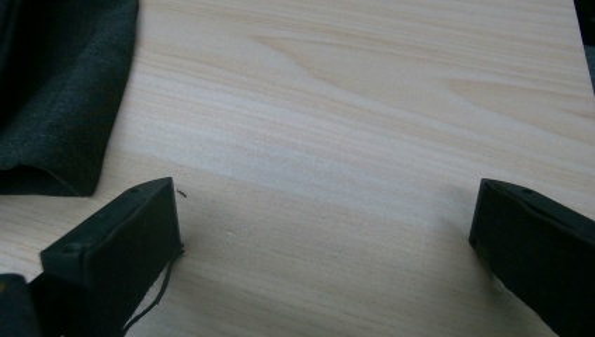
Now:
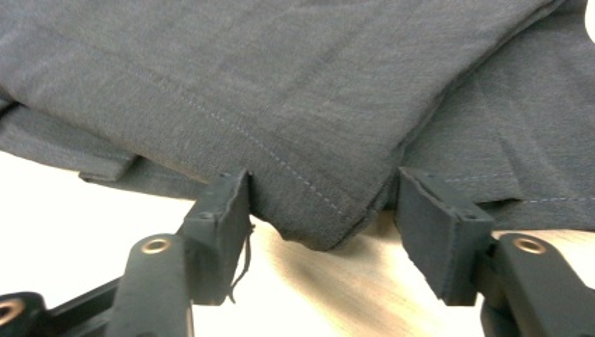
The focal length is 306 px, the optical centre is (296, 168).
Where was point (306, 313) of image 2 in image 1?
out of view
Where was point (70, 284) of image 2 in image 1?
out of view
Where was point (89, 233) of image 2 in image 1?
out of view
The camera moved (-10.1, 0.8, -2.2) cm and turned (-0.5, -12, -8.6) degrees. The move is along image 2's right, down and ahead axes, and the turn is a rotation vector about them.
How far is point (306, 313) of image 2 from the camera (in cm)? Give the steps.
In image 1: out of view, so can't triangulate
Depth by eye ≈ 12.1 cm
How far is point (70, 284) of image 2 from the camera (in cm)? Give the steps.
In image 1: out of view, so can't triangulate
Depth by eye ≈ 14.0 cm
